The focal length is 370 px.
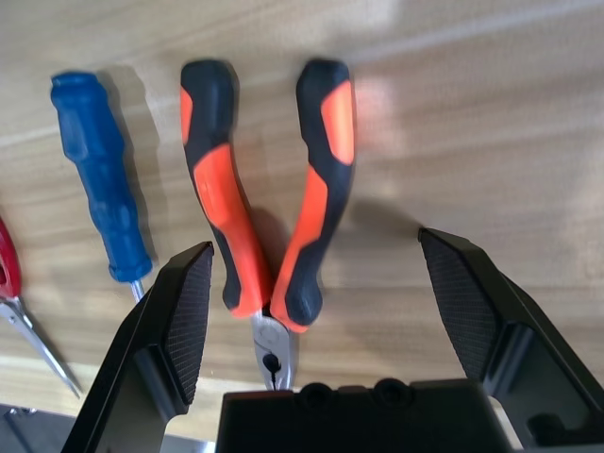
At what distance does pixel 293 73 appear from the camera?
4.87 inches

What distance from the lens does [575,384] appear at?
0.066 m

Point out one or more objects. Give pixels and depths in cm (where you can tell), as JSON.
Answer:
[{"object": "orange-and-black pliers", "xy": [308, 216], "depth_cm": 13.3}, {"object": "red-handled scissors", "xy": [8, 274]}]

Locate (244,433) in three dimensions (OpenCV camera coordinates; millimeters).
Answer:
(-9, 34, 60)

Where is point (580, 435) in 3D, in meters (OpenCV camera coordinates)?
(0.049, 0.036, 0.064)

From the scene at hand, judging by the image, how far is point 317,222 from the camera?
13.2 centimetres

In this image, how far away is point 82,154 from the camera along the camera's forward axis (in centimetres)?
15.0

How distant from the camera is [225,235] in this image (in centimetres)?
14.6

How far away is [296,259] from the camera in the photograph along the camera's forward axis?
0.140 m

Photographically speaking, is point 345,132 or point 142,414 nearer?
point 142,414

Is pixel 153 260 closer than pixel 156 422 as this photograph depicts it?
No

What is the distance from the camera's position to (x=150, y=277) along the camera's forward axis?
191 millimetres

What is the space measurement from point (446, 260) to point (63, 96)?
15.1cm

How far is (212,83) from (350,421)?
0.109 meters

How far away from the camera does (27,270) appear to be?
0.230 m

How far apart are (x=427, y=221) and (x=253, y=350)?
0.110 m

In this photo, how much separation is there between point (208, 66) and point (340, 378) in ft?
0.477

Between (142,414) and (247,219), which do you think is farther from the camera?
(247,219)
